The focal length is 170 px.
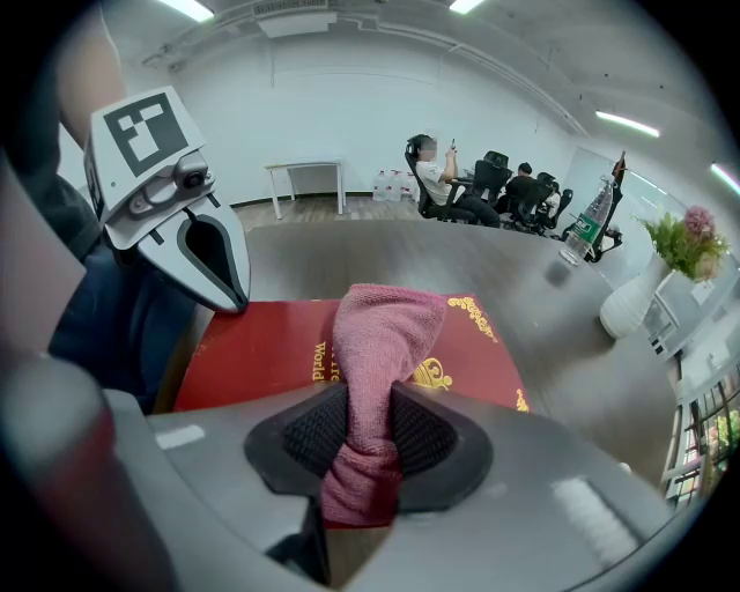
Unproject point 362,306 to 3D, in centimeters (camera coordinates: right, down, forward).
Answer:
(-0.6, 0.7, 12.0)

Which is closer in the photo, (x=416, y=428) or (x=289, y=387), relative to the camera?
(x=416, y=428)

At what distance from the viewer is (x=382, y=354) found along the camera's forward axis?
0.102m

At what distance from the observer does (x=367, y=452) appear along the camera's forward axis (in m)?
0.082

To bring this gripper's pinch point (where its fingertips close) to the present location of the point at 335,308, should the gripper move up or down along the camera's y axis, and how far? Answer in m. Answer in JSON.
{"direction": "up", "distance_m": 0.043}

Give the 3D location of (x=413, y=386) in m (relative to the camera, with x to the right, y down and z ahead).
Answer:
(0.025, 0.052, 0.094)

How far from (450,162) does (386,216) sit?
1.126 meters

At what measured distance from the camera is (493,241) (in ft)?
1.292

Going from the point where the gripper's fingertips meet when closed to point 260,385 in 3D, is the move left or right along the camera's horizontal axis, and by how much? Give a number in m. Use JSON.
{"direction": "left", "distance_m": 0.072}

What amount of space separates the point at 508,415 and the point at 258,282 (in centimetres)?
30.6

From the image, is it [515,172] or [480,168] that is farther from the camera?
[515,172]

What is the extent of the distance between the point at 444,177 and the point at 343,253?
1553mm

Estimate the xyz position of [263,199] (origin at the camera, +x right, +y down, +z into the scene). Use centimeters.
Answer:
(-193.0, -176.4, 259.8)

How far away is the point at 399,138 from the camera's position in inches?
85.41

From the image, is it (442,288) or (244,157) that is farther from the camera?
(244,157)

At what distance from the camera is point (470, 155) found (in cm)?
231.4

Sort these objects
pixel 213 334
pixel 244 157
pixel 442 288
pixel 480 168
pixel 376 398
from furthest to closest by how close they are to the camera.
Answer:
pixel 244 157, pixel 480 168, pixel 442 288, pixel 213 334, pixel 376 398

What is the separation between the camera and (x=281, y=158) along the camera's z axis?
219.8cm

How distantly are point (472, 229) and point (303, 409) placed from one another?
536 millimetres

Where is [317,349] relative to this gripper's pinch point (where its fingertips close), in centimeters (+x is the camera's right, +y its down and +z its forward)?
(-3.4, -1.2, 2.3)

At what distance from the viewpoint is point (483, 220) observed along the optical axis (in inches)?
57.29

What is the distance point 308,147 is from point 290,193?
0.825 m

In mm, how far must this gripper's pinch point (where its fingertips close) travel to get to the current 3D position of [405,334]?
41

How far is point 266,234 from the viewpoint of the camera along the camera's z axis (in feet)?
1.160

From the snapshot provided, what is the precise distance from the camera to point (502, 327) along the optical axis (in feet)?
0.673

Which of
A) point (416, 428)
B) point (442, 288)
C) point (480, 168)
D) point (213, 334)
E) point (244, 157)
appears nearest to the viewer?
point (416, 428)

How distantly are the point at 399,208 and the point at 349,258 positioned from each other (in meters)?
2.643
